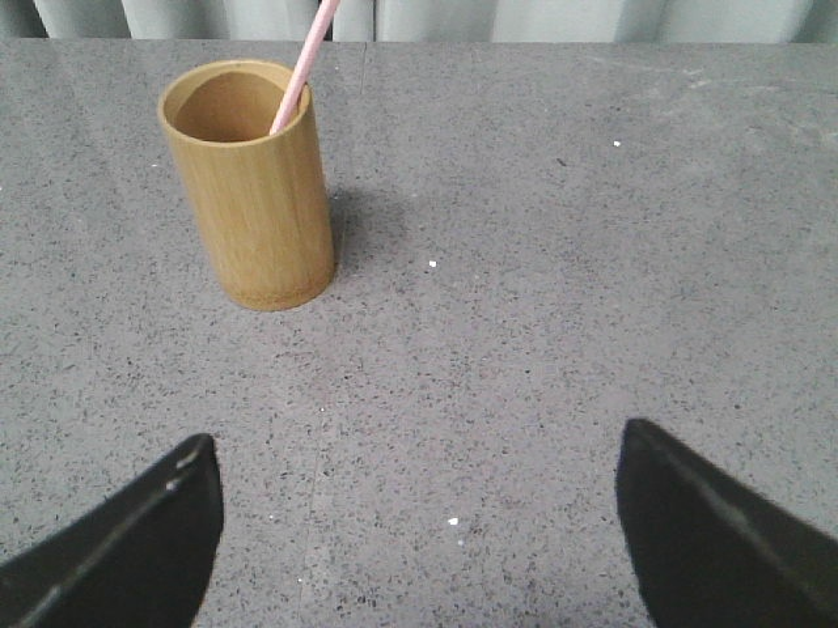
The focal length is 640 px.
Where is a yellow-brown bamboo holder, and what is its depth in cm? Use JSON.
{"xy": [252, 183], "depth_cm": 32.6}
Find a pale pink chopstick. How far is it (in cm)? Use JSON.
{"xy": [303, 67], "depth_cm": 33.6}
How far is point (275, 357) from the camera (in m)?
0.38
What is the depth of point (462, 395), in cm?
36.9
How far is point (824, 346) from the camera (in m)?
0.39
